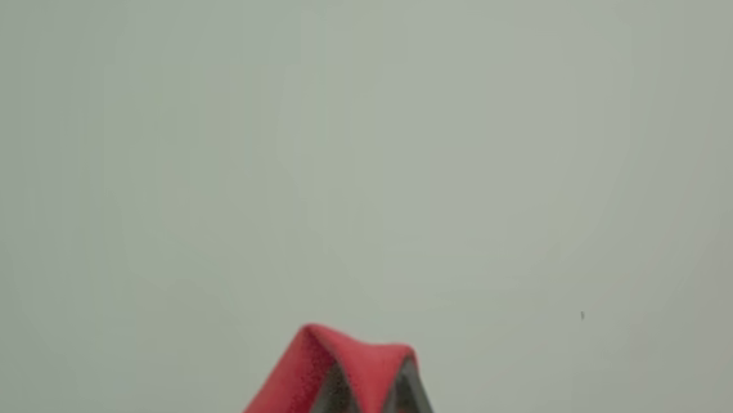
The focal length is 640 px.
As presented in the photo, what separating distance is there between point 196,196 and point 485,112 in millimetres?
274

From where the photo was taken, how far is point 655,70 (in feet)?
1.68

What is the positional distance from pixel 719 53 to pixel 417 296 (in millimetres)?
306

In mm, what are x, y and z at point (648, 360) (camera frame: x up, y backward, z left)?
(-127, -500, -236)

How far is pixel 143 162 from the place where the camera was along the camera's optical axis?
0.61 meters

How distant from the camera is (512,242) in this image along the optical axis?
0.53 m

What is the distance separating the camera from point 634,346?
19.81 inches

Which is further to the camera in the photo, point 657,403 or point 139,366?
point 139,366

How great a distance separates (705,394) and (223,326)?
1.421ft

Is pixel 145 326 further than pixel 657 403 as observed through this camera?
Yes

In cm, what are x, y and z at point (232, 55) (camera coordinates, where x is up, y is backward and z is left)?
(13.0, -59.0, 11.9)

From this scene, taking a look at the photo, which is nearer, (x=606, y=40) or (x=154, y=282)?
(x=606, y=40)

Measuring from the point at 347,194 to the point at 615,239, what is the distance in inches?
9.11

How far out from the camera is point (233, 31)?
0.59m

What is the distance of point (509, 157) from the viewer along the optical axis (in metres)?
0.54

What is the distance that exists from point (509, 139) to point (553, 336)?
169 mm

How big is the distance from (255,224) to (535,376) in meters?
0.29

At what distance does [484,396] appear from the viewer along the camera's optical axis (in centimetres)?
53.3

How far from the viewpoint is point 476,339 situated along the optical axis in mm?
535

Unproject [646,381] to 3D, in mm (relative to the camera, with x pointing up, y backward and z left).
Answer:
(-144, -500, -235)

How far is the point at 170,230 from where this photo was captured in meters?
0.61
